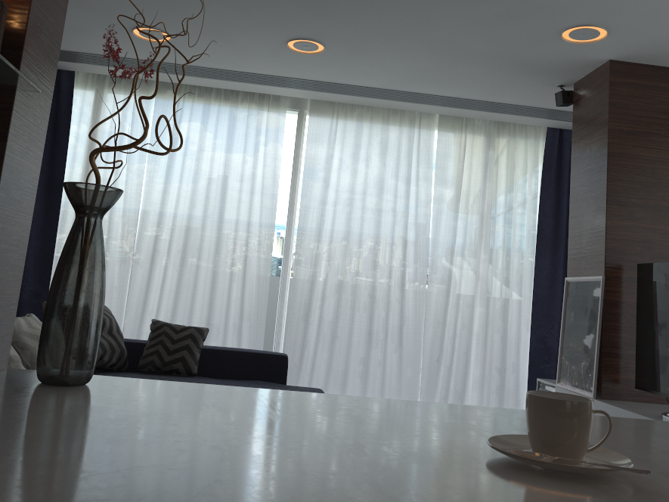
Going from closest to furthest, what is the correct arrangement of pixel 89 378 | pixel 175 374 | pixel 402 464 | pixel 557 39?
pixel 402 464
pixel 89 378
pixel 557 39
pixel 175 374

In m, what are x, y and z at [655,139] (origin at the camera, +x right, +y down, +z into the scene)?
(1.98, -0.69, 4.06)

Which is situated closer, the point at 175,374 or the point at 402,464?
the point at 402,464

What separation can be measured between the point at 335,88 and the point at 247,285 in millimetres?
1736

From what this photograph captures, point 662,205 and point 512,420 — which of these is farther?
point 662,205

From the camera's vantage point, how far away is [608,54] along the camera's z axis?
3981 millimetres

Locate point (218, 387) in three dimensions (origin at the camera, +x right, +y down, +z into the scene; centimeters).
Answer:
(-22, 25, 128)

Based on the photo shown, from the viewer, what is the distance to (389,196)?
5630 mm

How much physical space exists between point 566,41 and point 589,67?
1.54ft

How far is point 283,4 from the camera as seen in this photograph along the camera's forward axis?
3683 mm

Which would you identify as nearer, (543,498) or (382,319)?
(543,498)

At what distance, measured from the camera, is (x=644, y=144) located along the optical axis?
13.3 ft

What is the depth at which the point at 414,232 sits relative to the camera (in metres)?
5.58

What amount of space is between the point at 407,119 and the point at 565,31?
2.07 meters

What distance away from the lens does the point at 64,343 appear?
25.9 ft

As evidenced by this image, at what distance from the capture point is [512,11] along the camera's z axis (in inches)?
138

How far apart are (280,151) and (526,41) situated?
2352 millimetres

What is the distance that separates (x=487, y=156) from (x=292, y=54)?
2058 millimetres

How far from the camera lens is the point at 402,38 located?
4033mm

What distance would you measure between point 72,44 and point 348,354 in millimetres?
3151

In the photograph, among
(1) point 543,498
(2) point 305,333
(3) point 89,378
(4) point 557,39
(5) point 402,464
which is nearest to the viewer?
(1) point 543,498

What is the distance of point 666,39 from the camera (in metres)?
3.70

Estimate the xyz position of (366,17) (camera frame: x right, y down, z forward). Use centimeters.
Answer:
(18, -135, 377)
